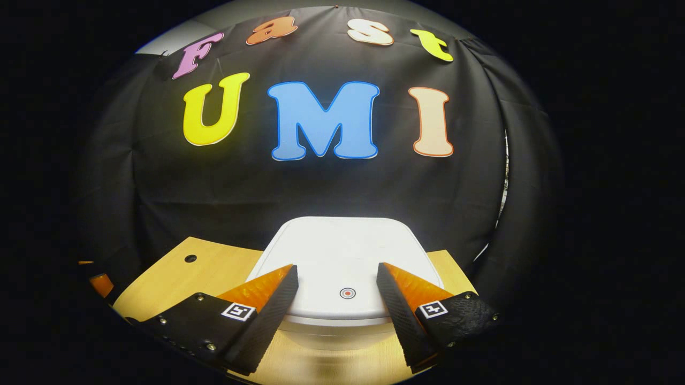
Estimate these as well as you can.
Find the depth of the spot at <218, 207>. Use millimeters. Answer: 541 millimeters
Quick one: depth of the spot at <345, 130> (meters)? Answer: 0.479 meters
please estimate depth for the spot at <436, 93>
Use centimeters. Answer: 43.6 centimeters
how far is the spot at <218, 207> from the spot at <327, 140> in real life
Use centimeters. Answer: 49.6 centimeters
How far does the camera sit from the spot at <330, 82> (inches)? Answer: 16.5 inches
